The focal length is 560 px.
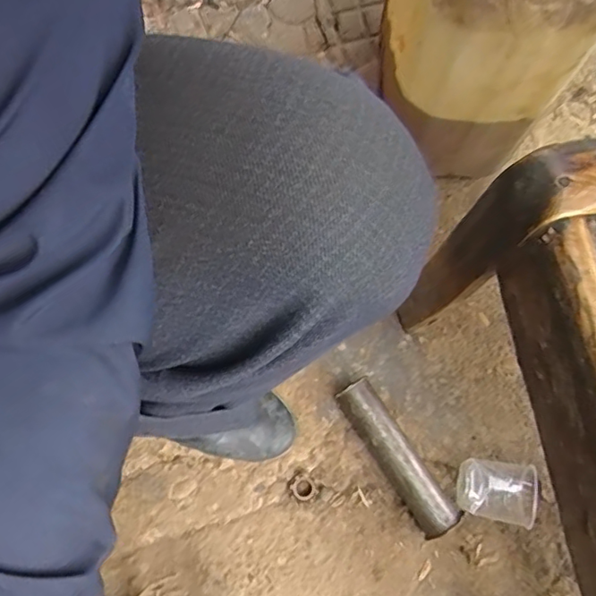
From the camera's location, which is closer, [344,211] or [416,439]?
[344,211]

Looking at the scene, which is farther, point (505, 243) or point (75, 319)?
point (505, 243)

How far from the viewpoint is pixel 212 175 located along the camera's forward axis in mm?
223

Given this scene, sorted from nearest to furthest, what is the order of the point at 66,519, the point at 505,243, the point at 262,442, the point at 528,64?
the point at 66,519, the point at 505,243, the point at 528,64, the point at 262,442

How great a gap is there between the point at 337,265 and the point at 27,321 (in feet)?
0.391

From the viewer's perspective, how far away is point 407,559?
1.982 ft

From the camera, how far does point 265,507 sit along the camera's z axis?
619mm

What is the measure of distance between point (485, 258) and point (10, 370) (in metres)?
0.361

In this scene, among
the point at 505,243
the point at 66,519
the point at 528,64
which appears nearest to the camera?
the point at 66,519

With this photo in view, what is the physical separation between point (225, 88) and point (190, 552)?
20.53 inches

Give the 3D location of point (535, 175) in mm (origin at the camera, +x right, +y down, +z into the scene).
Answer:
(158, -82, 373)

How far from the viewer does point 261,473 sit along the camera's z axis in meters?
0.618

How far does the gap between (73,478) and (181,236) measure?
4.47 inches

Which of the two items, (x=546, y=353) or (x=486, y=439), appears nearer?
(x=546, y=353)

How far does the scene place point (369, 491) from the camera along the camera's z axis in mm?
626

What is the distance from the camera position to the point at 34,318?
0.691ft

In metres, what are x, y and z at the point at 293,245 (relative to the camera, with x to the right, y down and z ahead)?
(-0.002, -0.020, 0.219)

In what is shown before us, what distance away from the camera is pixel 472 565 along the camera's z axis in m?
0.603

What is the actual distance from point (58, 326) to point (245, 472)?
442 mm

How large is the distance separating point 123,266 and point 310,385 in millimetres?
441

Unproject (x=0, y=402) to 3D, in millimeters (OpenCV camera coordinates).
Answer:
(-116, 41, 221)

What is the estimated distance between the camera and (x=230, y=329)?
10.07 inches

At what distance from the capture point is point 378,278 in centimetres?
23.7
